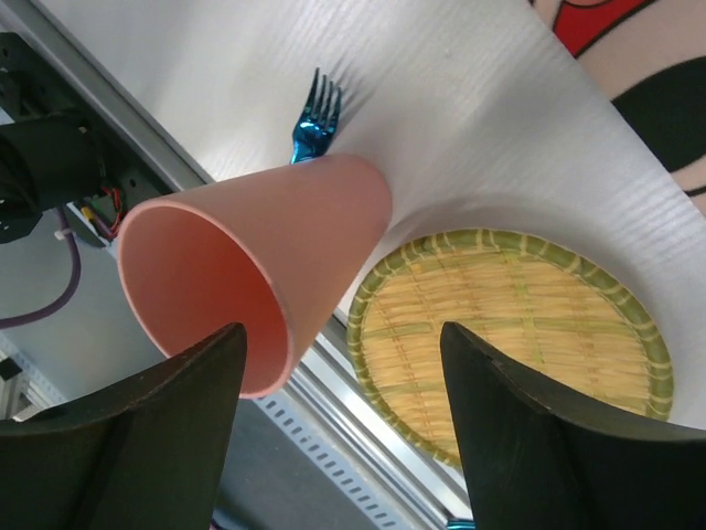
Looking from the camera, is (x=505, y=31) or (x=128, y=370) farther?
(x=128, y=370)

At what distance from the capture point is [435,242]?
0.741 ft

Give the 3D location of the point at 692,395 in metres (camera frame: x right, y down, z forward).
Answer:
(0.177, 0.066, 0.222)

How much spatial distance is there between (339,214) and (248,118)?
0.120 m

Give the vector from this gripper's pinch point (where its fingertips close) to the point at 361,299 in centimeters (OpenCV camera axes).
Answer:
(0.9, -0.1, 11.6)

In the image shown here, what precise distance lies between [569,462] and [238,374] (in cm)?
10.1

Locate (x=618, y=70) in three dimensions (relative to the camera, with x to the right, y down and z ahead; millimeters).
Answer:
(109, -81, 175)

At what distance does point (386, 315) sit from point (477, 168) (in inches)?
4.08

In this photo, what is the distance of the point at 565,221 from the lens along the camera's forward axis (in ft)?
0.695

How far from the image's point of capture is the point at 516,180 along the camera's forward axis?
0.213 m

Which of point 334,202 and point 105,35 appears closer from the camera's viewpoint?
point 334,202

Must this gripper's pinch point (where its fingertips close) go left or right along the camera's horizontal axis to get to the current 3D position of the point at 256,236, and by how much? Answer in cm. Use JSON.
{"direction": "left", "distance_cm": 2.8}

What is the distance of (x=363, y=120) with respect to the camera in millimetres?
236

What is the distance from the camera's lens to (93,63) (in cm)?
30.8

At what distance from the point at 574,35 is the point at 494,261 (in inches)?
4.12

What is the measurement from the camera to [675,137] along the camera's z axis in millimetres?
176

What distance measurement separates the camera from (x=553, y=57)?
0.183 m

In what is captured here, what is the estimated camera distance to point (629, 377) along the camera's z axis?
217mm

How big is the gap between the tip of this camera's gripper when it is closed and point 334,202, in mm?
66

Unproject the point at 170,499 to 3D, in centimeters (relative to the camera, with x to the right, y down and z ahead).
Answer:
(-3.7, 4.6, 8.6)

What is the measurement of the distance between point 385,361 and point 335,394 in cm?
8.2

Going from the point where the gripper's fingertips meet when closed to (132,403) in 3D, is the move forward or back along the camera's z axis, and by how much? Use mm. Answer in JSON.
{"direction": "back", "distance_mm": 70}

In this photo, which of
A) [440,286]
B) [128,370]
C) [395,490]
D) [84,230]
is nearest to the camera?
[440,286]

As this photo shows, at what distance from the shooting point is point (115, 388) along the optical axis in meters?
0.089

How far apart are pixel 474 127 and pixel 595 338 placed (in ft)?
0.403

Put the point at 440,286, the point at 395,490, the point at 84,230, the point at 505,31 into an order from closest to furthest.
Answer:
the point at 505,31 → the point at 440,286 → the point at 395,490 → the point at 84,230

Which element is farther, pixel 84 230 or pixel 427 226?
pixel 84 230
